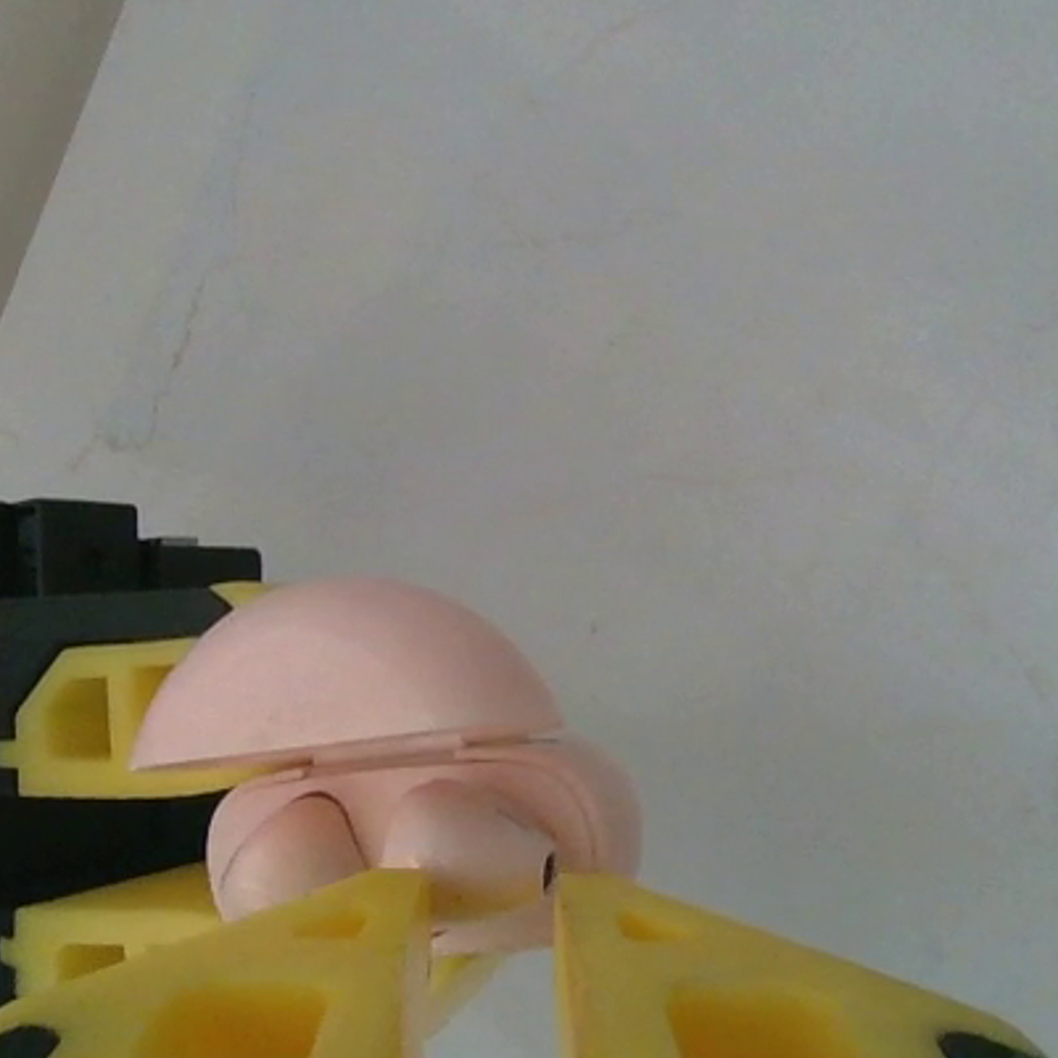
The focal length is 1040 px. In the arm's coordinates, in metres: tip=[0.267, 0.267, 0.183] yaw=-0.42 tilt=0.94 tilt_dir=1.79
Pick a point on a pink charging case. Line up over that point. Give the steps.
Pink charging case: pixel (404, 732)
Where the gripper would land: (492, 916)
Offset right in the picture ≈ -0.004 m
Offset up in the picture ≈ 0.016 m
Picture right, in the arm's axes = (cos(yaw), sin(yaw)) = (cos(-0.42), sin(-0.42)) = (0.913, -0.408)
Picture up, in the arm's axes = (-sin(yaw), cos(yaw)) = (0.408, 0.913)
Move = offset right × picture right + offset up × picture up = -0.004 × (0.913, -0.408) + 0.016 × (0.408, 0.913) = (0.003, 0.016) m
New position = tip + move = (0.267, 0.267) + (0.003, 0.016) = (0.270, 0.283) m
Length of the move = √(0.003² + 0.016²) = 0.016 m
Lined up before moving (within 0.02 m)? 0.016 < 0.02, so yes
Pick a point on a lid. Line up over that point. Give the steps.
Lid: pixel (357, 663)
Where the gripper would land: (492, 916)
Offset right in the picture ≈ -0.008 m
Offset up in the picture ≈ 0.023 m
Picture right, in the arm's axes = (cos(yaw), sin(yaw)) = (cos(-0.42), sin(-0.42)) = (0.913, -0.408)
Picture up, in the arm's axes = (-sin(yaw), cos(yaw)) = (0.408, 0.913)
Move = offset right × picture right + offset up × picture up = -0.008 × (0.913, -0.408) + 0.023 × (0.408, 0.913) = (0.002, 0.024) m
New position = tip + move = (0.267, 0.267) + (0.002, 0.024) = (0.269, 0.291) m
Length of the move = √(0.002² + 0.024²) = 0.024 m
Lined up before moving (within 0.02 m)? 0.024 ≥ 0.02, so no
